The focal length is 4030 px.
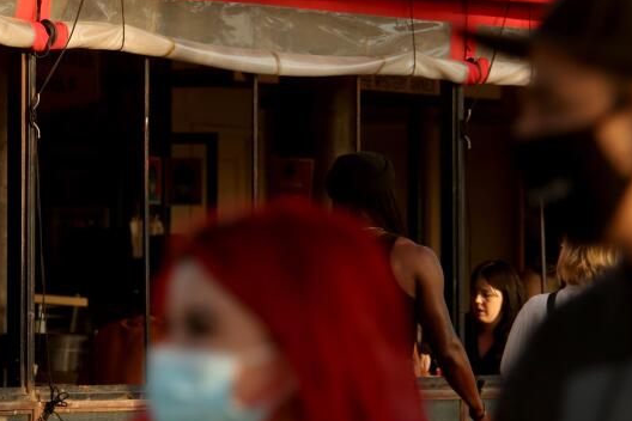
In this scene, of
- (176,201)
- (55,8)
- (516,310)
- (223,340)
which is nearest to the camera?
(223,340)

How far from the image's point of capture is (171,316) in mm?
5093

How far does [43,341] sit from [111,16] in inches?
52.9

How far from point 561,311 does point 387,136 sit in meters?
21.6

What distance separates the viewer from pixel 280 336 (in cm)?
493

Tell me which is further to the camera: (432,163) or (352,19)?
(432,163)

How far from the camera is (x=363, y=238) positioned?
5115 millimetres

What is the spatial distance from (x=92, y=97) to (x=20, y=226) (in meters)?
8.19

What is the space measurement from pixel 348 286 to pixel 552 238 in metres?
20.8

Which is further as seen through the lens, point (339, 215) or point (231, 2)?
point (231, 2)

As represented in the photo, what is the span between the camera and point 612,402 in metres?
4.23

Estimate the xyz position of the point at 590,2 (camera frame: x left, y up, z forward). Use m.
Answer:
(-0.30, 0.23, 4.38)

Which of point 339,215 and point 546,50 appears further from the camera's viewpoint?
point 339,215

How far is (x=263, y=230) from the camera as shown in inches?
197

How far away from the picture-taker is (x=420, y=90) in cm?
2574

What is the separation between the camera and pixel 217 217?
17.2 ft

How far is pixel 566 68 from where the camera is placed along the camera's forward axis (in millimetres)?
4376

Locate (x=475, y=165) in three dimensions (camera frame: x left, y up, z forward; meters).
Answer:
(-1.09, 0.31, 27.62)

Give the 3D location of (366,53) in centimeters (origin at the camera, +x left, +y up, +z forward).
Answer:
(-22, 69, 1758)

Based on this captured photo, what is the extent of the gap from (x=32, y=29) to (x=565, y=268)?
2.27 meters

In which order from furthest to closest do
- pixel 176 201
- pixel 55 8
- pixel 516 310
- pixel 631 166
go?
pixel 176 201 → pixel 516 310 → pixel 55 8 → pixel 631 166

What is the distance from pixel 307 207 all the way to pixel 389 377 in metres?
0.26

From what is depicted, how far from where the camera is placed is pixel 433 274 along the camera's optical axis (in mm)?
12818
